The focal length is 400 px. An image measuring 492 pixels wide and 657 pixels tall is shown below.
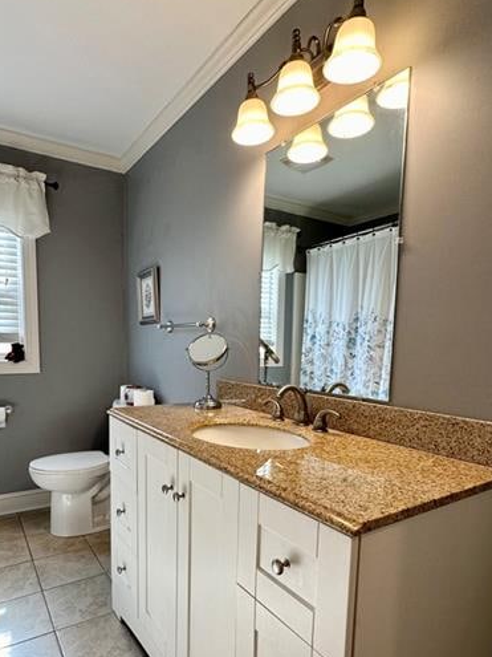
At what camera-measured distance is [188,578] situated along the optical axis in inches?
39.2

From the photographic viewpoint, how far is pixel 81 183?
274 centimetres

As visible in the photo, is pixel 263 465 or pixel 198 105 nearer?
pixel 263 465

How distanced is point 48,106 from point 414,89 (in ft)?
6.21

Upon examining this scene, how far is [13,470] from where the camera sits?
239 cm

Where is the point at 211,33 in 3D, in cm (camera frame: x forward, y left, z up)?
(180, 16, 116)

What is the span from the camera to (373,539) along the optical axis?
2.01 feet

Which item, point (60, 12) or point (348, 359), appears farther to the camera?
point (60, 12)

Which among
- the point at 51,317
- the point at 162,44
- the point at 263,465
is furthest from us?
the point at 51,317

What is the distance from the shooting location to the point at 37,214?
97.9 inches

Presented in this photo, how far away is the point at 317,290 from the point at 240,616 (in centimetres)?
104

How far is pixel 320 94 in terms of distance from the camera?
1.45 meters

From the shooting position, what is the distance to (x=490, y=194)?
3.39ft

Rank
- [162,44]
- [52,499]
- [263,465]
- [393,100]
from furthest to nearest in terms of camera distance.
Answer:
[52,499]
[162,44]
[393,100]
[263,465]

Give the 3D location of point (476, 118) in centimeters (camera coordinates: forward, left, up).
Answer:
(107, -52, 47)

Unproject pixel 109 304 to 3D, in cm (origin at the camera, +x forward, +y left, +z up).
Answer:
(281, 99, 15)

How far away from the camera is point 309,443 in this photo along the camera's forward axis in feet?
3.76

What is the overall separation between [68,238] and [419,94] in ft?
7.23

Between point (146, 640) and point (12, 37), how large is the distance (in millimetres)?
2404

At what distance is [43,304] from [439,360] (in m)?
2.35

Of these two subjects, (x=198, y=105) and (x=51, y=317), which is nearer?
(x=198, y=105)

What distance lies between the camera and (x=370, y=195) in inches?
51.1

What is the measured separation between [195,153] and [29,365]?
1.64 m
